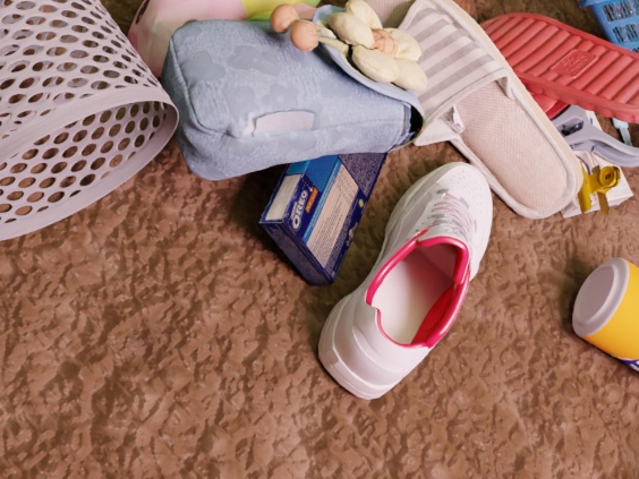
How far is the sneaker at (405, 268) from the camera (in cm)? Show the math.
Edges: (480, 172), (346, 390)
Actual size across the view ≈ 20.5 cm
Size in the image = √((480 - 346)² + (390 - 172)²) = 256 px
Focal length ≈ 1040 px
Depth = focal length · actual size / size in the image = 1040 · 20.5 / 256 = 83.3 cm
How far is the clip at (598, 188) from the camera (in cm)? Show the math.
Edges: (606, 165), (606, 214)
Actual size across the view ≈ 4.6 cm
Size in the image = 214 - 165 = 49 px
Depth = focal length · actual size / size in the image = 1040 · 4.6 / 49 = 97.6 cm
